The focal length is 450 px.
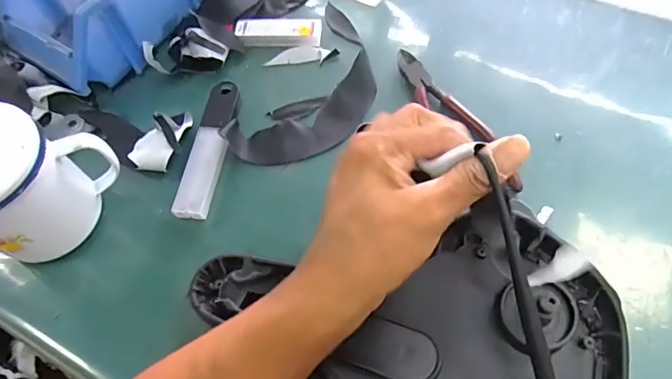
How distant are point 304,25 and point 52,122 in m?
0.241

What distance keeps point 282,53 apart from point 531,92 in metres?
0.227

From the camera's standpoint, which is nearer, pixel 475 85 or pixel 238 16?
pixel 475 85

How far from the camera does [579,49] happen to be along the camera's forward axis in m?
0.406

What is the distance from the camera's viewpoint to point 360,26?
0.439m

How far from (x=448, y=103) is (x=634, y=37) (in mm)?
190

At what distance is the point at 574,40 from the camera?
16.17 inches

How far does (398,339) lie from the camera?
24.1 cm

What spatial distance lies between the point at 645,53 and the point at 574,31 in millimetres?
63

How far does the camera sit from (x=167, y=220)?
0.357m

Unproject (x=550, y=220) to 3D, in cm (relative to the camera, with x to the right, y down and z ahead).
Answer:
(15.8, 2.3, 31.9)

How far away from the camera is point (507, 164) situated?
202mm

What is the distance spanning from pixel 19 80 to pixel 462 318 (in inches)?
16.10

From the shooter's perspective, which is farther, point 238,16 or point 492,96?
point 238,16

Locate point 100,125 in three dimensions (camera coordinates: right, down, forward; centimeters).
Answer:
(-20.7, -5.6, 40.7)

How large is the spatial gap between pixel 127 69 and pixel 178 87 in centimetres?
5.6

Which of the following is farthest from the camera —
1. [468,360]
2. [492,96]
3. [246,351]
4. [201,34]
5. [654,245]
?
[201,34]

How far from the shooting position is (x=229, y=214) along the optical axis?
35.4cm

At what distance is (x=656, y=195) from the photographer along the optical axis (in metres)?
0.323

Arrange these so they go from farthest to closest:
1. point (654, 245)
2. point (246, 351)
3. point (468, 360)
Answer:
point (654, 245), point (468, 360), point (246, 351)

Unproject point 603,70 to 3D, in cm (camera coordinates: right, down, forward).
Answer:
(23.7, -10.5, 39.1)

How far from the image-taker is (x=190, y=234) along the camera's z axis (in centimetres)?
36.4
